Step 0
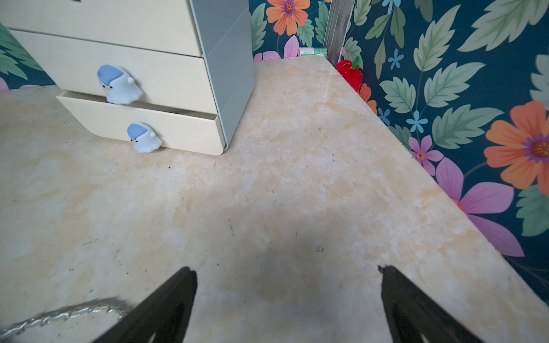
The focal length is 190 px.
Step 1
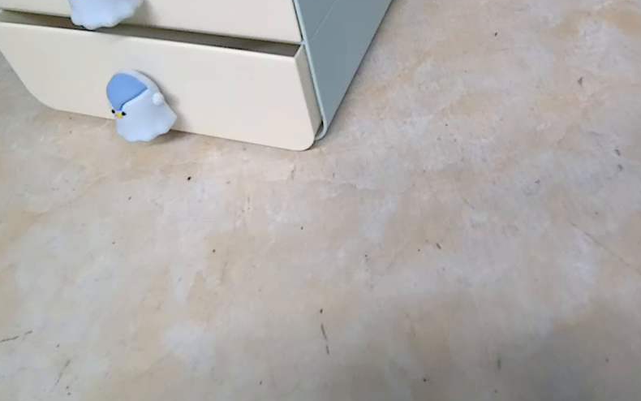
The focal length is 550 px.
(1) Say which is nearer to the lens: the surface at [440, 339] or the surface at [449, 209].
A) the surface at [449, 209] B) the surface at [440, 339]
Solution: B) the surface at [440, 339]
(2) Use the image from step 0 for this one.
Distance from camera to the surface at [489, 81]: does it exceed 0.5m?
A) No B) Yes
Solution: A) No
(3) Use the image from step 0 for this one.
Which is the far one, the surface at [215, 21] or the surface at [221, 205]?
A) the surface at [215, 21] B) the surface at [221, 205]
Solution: B) the surface at [221, 205]
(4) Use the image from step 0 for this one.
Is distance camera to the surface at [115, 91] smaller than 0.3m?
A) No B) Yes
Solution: B) Yes
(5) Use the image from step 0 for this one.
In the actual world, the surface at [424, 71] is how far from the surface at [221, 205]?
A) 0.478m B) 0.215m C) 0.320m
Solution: C) 0.320m
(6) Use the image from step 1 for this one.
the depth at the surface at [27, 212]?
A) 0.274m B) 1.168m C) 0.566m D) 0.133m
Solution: A) 0.274m
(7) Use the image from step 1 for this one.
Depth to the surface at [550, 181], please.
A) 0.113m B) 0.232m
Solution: B) 0.232m
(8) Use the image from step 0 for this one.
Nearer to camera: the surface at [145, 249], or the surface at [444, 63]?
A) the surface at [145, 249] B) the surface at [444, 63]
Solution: A) the surface at [145, 249]
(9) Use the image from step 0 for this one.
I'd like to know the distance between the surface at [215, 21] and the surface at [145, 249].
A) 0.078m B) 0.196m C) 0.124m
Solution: B) 0.196m
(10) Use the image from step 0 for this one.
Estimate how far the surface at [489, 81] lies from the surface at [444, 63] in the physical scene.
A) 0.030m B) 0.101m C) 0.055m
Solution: C) 0.055m
